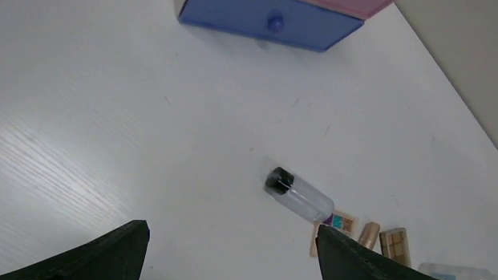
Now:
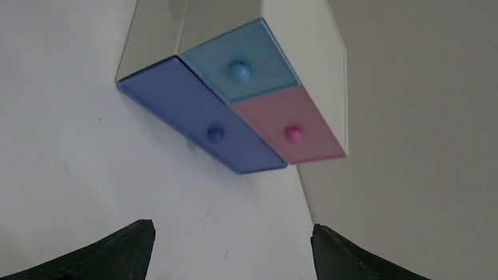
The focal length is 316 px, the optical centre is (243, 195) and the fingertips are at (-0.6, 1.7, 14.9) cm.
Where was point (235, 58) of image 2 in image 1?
out of view
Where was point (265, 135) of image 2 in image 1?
[321, 1]
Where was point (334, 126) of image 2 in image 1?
out of view
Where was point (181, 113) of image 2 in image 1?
[237, 19]
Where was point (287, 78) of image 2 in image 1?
out of view
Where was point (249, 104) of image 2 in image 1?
out of view
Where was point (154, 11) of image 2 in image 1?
out of view
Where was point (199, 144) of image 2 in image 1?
[269, 39]
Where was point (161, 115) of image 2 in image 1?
[223, 28]
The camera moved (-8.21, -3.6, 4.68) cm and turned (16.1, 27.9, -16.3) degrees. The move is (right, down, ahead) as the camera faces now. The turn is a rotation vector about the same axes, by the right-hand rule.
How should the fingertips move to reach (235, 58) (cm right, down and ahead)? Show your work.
Match in image 1: out of view, so can't triangulate
Estimated depth ≈ 25.4 cm
Right of the camera = (x - centre x) * depth / focal length = (235 - 243) * 25.4 / 316 = -0.6 cm
Down from the camera = (y - centre y) * depth / focal length = (58 - 195) * 25.4 / 316 = -11.0 cm
Offset = (right, down, depth) - fingertips = (-0.6, -11.0, 25.4) - (-0.6, 1.7, 14.9) = (0.0, -12.7, 10.5) cm
Between the fingers? no
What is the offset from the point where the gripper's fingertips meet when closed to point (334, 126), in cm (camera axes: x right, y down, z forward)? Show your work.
Match in image 1: out of view, so can't triangulate
Estimated depth ≈ 36.1 cm
Right of the camera = (x - centre x) * depth / focal length = (334 - 243) * 36.1 / 316 = 10.4 cm
Down from the camera = (y - centre y) * depth / focal length = (126 - 195) * 36.1 / 316 = -7.9 cm
Offset = (right, down, depth) - fingertips = (10.4, -7.9, 36.1) - (-0.6, 1.7, 14.9) = (11.0, -9.6, 21.2) cm
Between the fingers? no
